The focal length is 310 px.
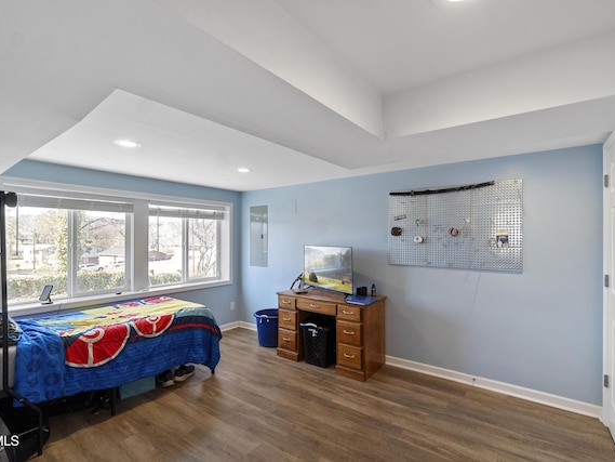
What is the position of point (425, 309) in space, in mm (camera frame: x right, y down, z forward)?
(1255, 840, 3306)

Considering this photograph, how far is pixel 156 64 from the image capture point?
1.00 meters

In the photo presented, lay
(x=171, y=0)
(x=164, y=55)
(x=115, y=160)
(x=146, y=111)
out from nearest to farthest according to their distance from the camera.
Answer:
(x=171, y=0)
(x=164, y=55)
(x=146, y=111)
(x=115, y=160)

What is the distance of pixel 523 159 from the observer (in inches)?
110

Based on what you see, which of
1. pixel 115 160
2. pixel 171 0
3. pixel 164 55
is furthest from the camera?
pixel 115 160

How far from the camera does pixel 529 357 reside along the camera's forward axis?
9.10 ft

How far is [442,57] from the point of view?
146 cm

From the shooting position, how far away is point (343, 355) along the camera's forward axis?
3296mm

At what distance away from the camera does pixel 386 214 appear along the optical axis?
3.60m

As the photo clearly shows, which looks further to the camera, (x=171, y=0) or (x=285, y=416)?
(x=285, y=416)

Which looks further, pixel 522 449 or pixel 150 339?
pixel 150 339

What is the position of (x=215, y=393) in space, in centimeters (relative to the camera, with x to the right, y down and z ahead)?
(-86, 151, 290)

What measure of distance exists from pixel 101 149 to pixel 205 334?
1.97 meters

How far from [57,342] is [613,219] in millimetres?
4118

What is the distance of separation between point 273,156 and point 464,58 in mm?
1775

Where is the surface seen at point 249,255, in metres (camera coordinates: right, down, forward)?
(-0.94, 0.40, 5.03)

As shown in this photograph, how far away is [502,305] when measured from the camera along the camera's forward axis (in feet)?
9.50

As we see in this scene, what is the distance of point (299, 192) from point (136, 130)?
8.20 feet

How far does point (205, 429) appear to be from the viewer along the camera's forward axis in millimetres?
2373

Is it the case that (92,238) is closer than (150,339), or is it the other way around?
(150,339)

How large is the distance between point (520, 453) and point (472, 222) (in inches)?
73.2

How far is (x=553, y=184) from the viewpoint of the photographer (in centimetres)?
267

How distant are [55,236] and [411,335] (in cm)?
401
